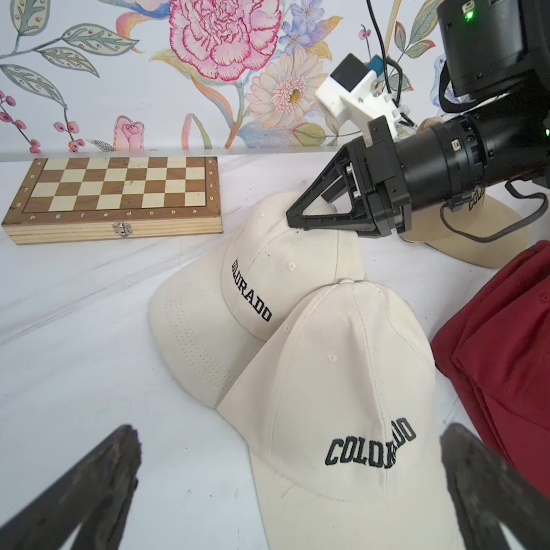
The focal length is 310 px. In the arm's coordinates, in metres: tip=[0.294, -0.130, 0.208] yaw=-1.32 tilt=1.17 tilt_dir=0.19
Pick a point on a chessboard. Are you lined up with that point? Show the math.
Chessboard: pixel (111, 197)
Going straight down, the gripper lands at: (263, 503)
Error right in the image ≈ -0.204 m
Error up in the image ≈ 0.284 m
Image right, in the arm's axes = (cos(yaw), sin(yaw)) = (cos(-1.32), sin(-1.32)) = (0.248, -0.969)
Image up, in the arm's axes = (-sin(yaw), cos(yaw)) = (0.969, 0.248)
Move = error right * image right + error up * image up = -0.204 * (0.248, -0.969) + 0.284 * (0.969, 0.248) = (0.225, 0.268) m
Target = tip + move = (0.294, -0.130) + (0.225, 0.268) = (0.519, 0.138) m
Length of the move = sqrt(0.225^2 + 0.268^2) = 0.350 m
Lined up (within 0.02 m)? 0.350 >= 0.02, so no
